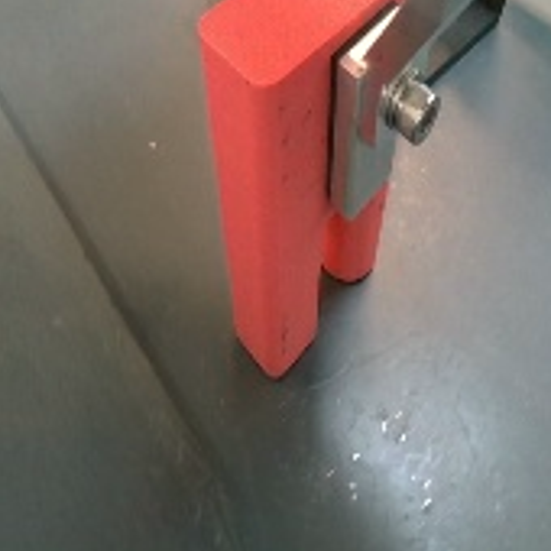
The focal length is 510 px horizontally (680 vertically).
[request] camera to the surface at <484, 196> longer than camera to the surface at <546, 393>? Return a boolean.
[reply] True
[request] Which is at a greater distance from the camera, the surface at <92, 76> or the surface at <228, 257>?
[reply] The surface at <92, 76>.
[request] How far back from the lens is the surface at <218, 513>? Give it in cm.
[reply] 15.0 cm.
[request] Is the surface at <186, 222> at less than 40 cm from the camera? Return a boolean.
[reply] True
